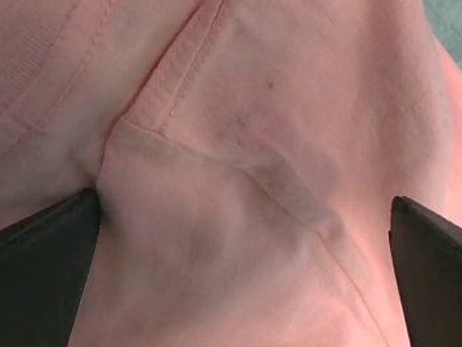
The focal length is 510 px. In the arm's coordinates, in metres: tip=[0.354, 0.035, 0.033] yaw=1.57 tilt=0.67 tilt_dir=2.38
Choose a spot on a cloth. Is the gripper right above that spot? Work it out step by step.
Cloth: at (198, 42)
Where the gripper would land: (215, 179)
Error right in the picture ≈ -0.006 m
Error up in the picture ≈ 0.045 m
Picture right, in the arm's axes = (cos(yaw), sin(yaw)) = (cos(1.57), sin(1.57)) = (0.001, 1.000)
Picture up, in the arm's axes = (-sin(yaw), cos(yaw)) = (-1.000, 0.001)
Move = error right * picture right + error up * picture up = -0.006 * (0.001, 1.000) + 0.045 * (-1.000, 0.001) = (-0.045, -0.006) m
New position = tip + move = (0.354, 0.035) + (-0.045, -0.006) = (0.309, 0.029) m
Length of the move = sqrt((-0.045)^2 + (-0.006)^2) = 0.045 m
Lined up (within 0.02 m)? 0.045 >= 0.02, so no
